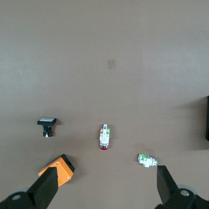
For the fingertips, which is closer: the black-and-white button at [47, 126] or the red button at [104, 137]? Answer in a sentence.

Measured against the black-and-white button at [47, 126] and the red button at [104, 137], the gripper tips sit closer to the red button.

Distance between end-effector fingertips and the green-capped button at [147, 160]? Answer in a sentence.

From the fingertips, the distance to the green-capped button at [147, 160] comes to 42.2 centimetres.

